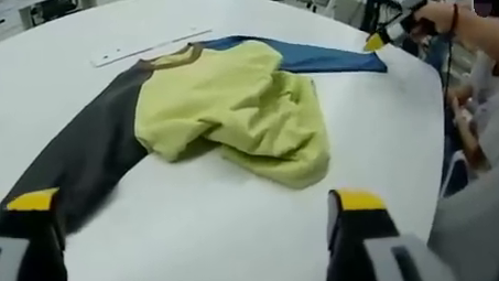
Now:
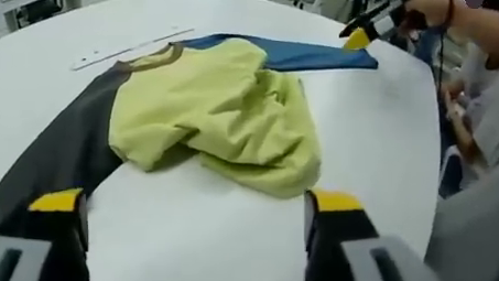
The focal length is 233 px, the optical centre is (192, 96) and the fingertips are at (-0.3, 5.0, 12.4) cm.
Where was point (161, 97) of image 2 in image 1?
[183, 94]
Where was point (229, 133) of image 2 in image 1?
[249, 128]
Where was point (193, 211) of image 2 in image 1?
[213, 198]
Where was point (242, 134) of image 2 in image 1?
[260, 129]
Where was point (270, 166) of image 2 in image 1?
[284, 159]
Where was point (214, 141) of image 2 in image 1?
[235, 134]
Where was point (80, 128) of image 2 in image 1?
[107, 121]
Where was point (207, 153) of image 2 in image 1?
[228, 146]
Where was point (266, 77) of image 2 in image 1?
[280, 78]
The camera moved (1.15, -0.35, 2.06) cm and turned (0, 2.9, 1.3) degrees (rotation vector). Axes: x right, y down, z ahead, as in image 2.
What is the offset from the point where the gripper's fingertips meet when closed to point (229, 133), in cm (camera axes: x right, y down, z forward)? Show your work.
Same point in image 1: (249, 128)
Lens distortion: small
With the camera's turn undone = (249, 128) rotated by (0, -2.9, -1.3) degrees = (237, 126)
Parallax in x = 237 - 229 = 8 px, too small to triangulate
Depth by eye ≈ 20.7 cm
Right of the camera = (x - centre x) × depth / focal length = (229 - 192) × 20.7 / 233 = 3.3 cm
Down from the camera = (y - centre y) × depth / focal length = (133 - 96) × 20.7 / 233 = 3.3 cm
Offset = (right, down, depth) - fingertips = (3.3, 3.3, 20.7) - (-0.3, 5.0, 12.4) = (3.6, -1.7, 8.3) cm
Would the fingertips close on that exact spot? no
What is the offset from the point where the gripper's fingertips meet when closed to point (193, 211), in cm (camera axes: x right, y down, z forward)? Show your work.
Same point in image 1: (213, 198)
Lens distortion: too large to triangulate
Depth by eye ≈ 18.6 cm
Right of the camera ≈ 0.0 cm
Down from the camera ≈ 10.1 cm
Offset = (right, down, depth) - fingertips = (0.0, 10.1, 18.6) - (-0.3, 5.0, 12.4) = (0.3, 5.1, 6.2) cm
Would the fingertips close on that exact spot? no
